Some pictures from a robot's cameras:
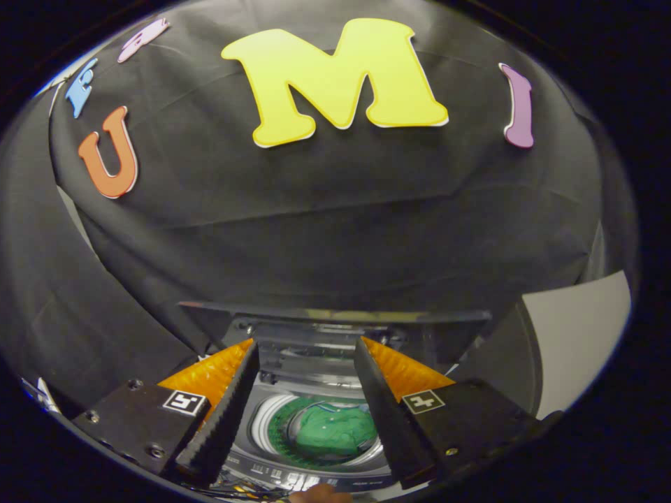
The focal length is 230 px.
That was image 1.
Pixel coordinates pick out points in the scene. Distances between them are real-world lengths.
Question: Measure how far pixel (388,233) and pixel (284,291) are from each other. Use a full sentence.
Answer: The segment joining pixel (388,233) and pixel (284,291) has a length of 37.2 cm.

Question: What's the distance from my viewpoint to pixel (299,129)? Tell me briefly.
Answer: Along the camera's viewing axis, pixel (299,129) is 34.1 cm out.

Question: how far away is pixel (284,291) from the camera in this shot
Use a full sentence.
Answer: The estimated depth of pixel (284,291) from the camera is 66.6 cm.

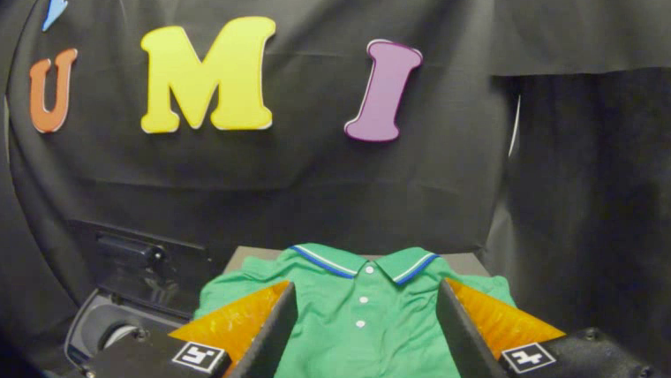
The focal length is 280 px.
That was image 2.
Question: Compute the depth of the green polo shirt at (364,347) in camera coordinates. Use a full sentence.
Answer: From the lens, the green polo shirt at (364,347) is about 21.8 cm away.

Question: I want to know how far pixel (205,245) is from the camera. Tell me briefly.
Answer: The distance between the lens and pixel (205,245) is 78.3 cm.

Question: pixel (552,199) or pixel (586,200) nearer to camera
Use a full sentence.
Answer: For pixel (552,199) versus pixel (586,200), closer to the camera is pixel (586,200).

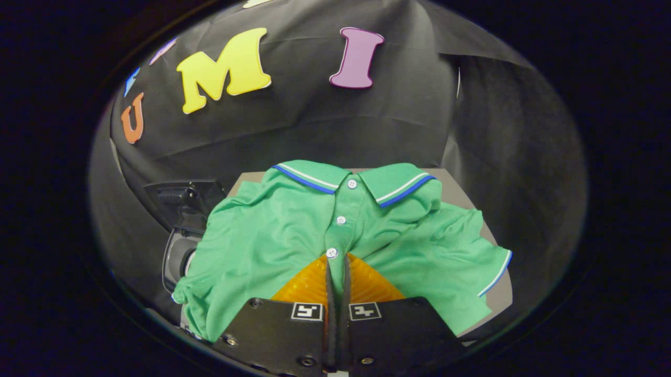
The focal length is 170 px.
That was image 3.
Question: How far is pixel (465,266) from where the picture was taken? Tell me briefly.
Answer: Measured from the camera, pixel (465,266) is 10.6 cm away.

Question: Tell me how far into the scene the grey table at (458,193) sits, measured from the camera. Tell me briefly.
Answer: The grey table at (458,193) sits 19.6 cm from the camera.

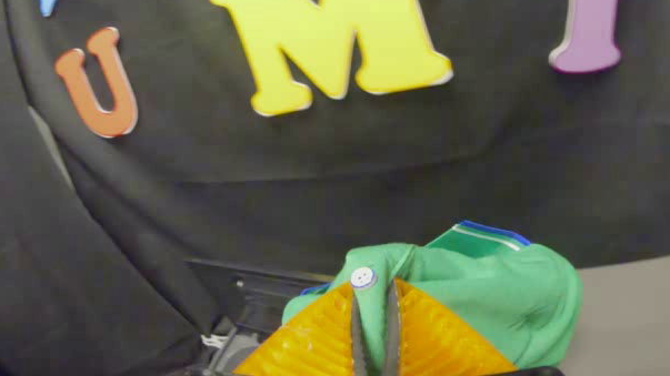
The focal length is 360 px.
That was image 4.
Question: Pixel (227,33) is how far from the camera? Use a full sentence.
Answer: Seen from the camera, pixel (227,33) lies at a depth of 55.9 cm.

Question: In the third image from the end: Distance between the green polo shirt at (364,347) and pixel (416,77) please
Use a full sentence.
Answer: The direct distance between the green polo shirt at (364,347) and pixel (416,77) works out to 63.6 cm.

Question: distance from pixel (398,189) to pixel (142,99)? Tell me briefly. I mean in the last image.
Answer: The distance separating pixel (398,189) and pixel (142,99) is roughly 61.3 cm.

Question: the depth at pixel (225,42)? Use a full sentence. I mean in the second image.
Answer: Seen from the camera, pixel (225,42) lies at a depth of 54.4 cm.

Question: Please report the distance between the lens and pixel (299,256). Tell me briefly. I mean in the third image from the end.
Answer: The distance between the lens and pixel (299,256) is 35.4 cm.

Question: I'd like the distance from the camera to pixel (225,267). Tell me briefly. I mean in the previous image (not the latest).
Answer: Looking through the camera, pixel (225,267) is about 11.8 cm away.

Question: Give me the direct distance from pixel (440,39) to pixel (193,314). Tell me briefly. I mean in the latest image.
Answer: The distance separating pixel (440,39) and pixel (193,314) is roughly 140.8 cm.

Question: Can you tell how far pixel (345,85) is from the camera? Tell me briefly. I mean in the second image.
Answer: The depth of pixel (345,85) is 61.6 cm.

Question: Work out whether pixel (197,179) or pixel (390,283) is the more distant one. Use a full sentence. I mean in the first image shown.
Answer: Between pixel (197,179) and pixel (390,283), the one lying at greater depth is pixel (390,283).

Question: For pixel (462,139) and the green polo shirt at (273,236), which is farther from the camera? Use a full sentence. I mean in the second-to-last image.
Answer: Out of pixel (462,139) and the green polo shirt at (273,236), the one further from the camera is pixel (462,139).

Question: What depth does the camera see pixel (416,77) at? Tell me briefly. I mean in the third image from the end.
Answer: From the lens, pixel (416,77) is about 61.1 cm away.

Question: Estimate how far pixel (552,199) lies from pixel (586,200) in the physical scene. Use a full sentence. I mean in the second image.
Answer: The segment joining pixel (586,200) and pixel (552,199) has a length of 9.8 cm.

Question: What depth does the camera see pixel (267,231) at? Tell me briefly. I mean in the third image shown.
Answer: Pixel (267,231) appears at a camera distance of 15.3 cm.

